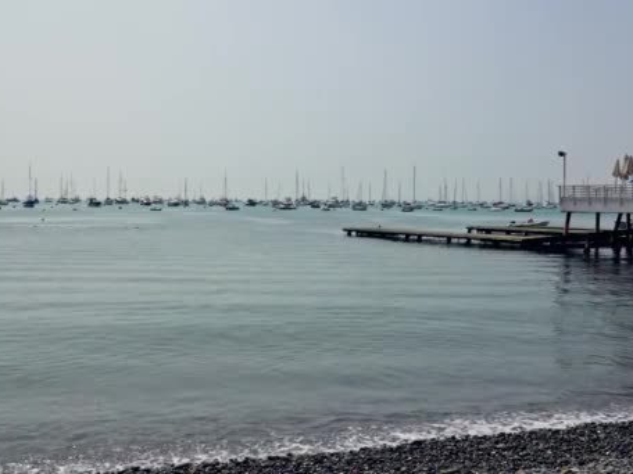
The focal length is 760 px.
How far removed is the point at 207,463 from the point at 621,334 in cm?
1528

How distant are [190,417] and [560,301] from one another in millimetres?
20159

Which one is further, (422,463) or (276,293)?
(276,293)

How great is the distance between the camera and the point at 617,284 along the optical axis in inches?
1427

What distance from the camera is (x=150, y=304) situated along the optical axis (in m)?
28.6

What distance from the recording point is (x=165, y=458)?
11.6 m

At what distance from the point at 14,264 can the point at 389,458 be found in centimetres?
4105

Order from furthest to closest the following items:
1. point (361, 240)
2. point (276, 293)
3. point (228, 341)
1. point (361, 240)
2. point (276, 293)
3. point (228, 341)

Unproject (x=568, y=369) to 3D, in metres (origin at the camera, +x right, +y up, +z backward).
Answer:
(5.80, -3.05, -17.59)

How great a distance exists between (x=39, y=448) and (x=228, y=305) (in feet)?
53.9

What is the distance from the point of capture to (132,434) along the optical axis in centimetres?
1274

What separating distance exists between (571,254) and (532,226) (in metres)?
23.1

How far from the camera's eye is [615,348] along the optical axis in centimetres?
2016

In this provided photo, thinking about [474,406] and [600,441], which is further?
[474,406]

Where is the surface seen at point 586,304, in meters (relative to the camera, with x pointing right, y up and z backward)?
(10.40, -2.59, -29.45)

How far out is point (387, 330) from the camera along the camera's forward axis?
22.8 meters

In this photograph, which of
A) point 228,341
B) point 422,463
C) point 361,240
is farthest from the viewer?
point 361,240

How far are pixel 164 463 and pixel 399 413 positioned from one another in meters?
4.60

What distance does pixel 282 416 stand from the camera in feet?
45.4

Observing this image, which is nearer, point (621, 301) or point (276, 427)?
point (276, 427)

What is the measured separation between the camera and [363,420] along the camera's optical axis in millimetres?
13516

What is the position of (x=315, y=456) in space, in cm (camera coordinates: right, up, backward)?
(-1, -324, -1125)

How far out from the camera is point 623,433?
40.0 feet
